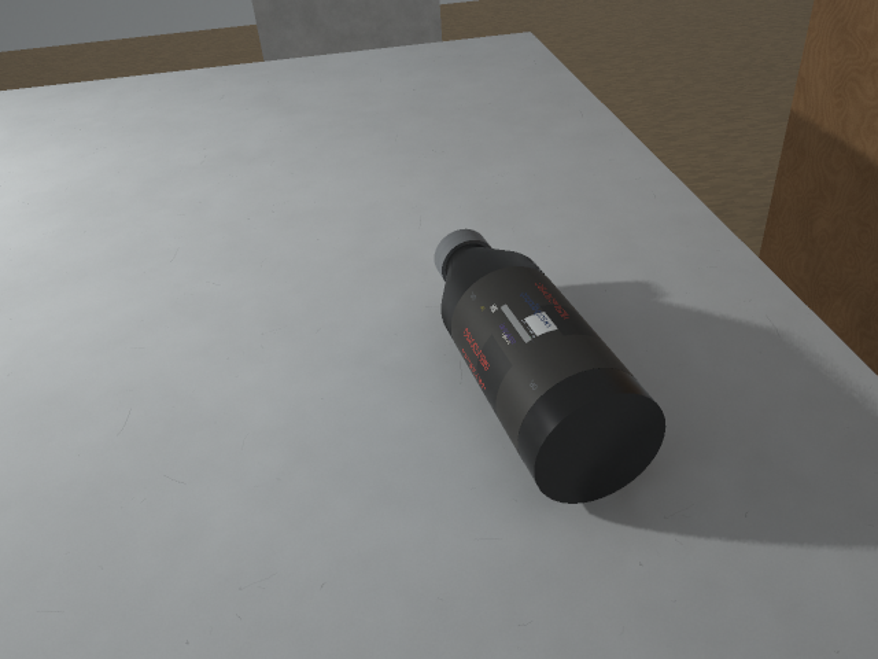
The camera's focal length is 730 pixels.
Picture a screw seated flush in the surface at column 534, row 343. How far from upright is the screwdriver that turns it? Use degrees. 21 degrees
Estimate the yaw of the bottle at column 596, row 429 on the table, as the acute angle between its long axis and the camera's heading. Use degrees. 15 degrees
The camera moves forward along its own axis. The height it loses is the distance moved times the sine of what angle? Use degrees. 36 degrees
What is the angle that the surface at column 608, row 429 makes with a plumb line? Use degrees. 0 degrees
